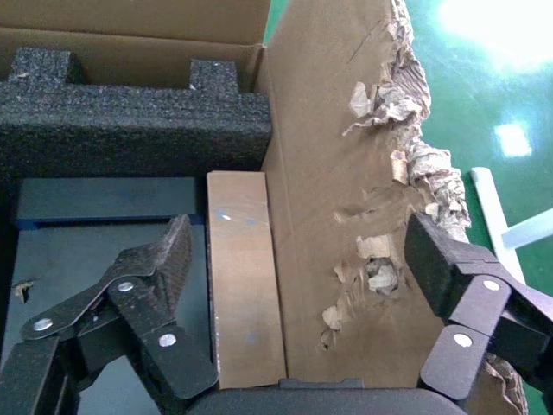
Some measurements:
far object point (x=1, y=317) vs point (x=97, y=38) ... point (x=1, y=317)
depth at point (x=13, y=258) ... 44.0 cm
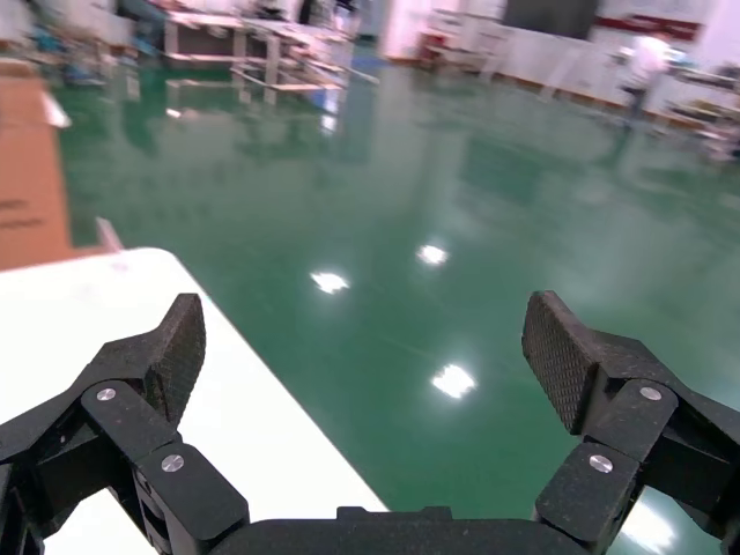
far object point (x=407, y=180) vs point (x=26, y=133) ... point (x=407, y=180)
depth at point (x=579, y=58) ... 596.9 cm
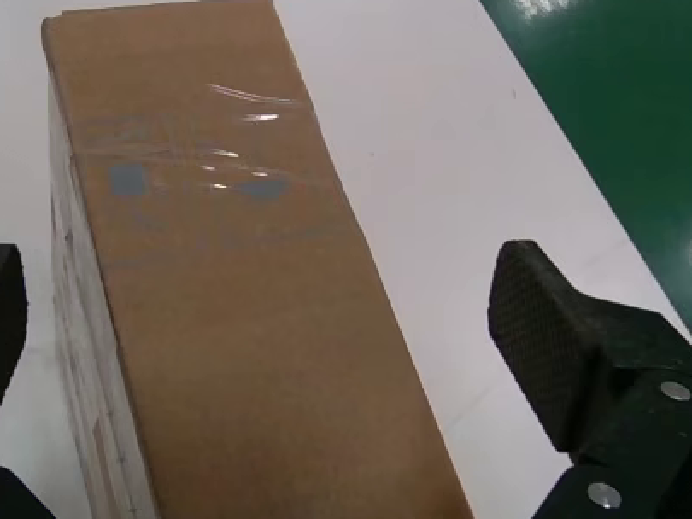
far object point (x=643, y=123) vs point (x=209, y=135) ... point (x=643, y=123)
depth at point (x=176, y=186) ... 15.6 cm
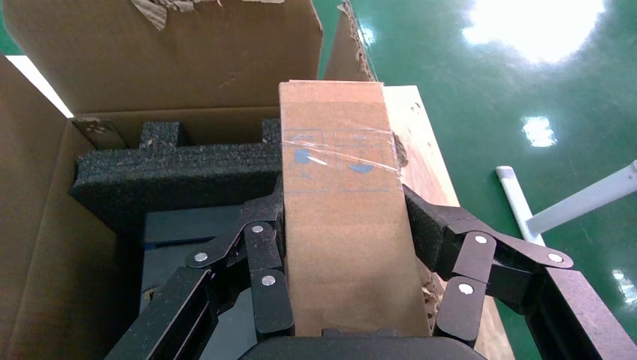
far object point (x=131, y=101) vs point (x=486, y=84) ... point (x=486, y=84)
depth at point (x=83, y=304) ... 36.3 cm
